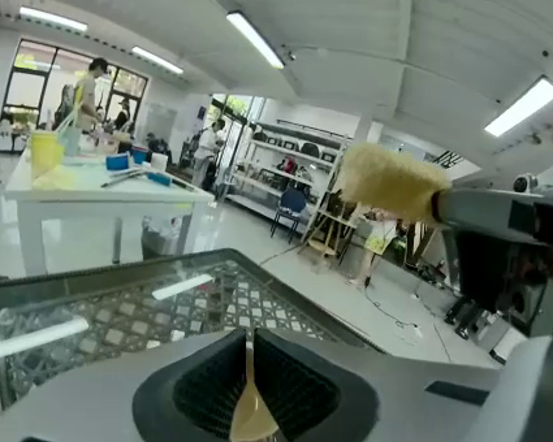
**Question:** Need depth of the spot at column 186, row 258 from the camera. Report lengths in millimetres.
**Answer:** 449 mm

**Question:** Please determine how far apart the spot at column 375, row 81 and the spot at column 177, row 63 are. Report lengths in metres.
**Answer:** 3.790 m

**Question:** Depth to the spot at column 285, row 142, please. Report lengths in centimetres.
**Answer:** 361.8 cm

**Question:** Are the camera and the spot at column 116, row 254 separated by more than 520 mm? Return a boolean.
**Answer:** true

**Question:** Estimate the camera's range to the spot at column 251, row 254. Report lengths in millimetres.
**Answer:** 2242 mm

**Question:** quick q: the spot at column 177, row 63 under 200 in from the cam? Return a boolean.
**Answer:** true

